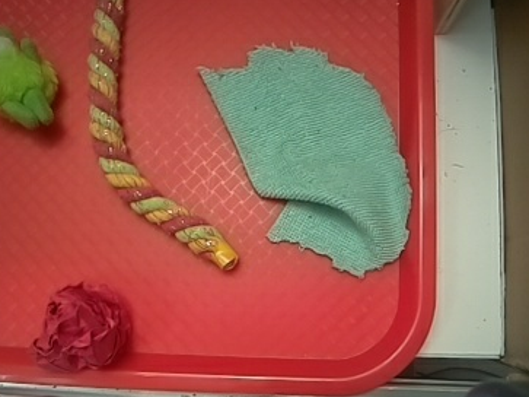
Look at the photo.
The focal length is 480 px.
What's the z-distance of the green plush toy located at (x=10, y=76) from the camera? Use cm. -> Estimated at 26.7 cm.
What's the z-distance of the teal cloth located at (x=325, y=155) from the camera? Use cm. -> Estimated at 28.6 cm.
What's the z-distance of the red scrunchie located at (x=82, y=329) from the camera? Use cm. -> Estimated at 25.2 cm.
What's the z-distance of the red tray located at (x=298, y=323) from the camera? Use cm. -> Estimated at 28.3 cm.
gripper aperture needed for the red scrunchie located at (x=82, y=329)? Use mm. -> Just about 46 mm.
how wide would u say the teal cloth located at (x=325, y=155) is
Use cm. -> About 9.1 cm, judging by the image.
